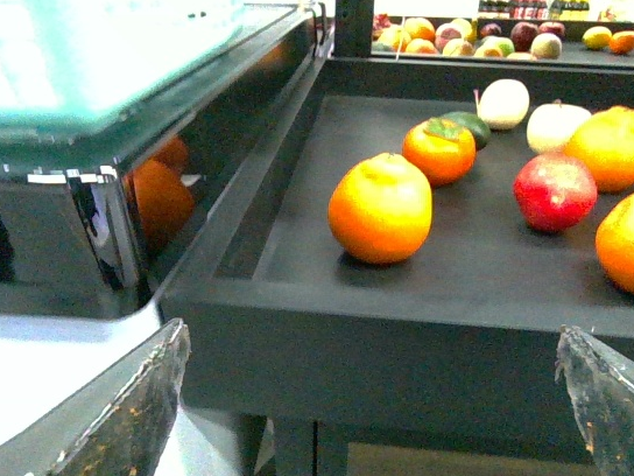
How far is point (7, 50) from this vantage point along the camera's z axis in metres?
0.209

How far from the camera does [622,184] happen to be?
0.533 m

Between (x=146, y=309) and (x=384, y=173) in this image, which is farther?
(x=384, y=173)

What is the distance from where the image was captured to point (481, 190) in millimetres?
556

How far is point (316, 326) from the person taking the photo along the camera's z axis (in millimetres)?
248

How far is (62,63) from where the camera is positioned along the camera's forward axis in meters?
0.212

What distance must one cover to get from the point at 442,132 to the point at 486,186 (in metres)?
0.091

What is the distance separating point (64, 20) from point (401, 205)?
257 mm

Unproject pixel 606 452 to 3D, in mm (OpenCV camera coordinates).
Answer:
(54, 40, 83)

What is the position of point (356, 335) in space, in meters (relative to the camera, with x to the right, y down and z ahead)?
(0.021, 0.052, 0.248)

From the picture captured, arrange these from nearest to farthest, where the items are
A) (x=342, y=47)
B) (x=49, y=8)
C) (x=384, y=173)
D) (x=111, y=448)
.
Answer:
1. (x=111, y=448)
2. (x=49, y=8)
3. (x=384, y=173)
4. (x=342, y=47)

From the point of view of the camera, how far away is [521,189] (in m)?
0.462

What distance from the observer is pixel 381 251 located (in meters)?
0.385

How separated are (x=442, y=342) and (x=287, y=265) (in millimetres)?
188

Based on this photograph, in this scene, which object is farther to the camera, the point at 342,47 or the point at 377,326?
the point at 342,47

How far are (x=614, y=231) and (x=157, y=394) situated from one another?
37.7 centimetres

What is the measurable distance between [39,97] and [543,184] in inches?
16.31

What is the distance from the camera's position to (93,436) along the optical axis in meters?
0.067

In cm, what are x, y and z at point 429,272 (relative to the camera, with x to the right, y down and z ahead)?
(9.7, 3.0, 39.9)

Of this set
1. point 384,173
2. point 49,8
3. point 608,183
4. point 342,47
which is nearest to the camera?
point 49,8

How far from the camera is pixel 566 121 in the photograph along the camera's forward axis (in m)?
0.596

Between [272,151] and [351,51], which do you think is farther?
[351,51]

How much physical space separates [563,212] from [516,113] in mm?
336
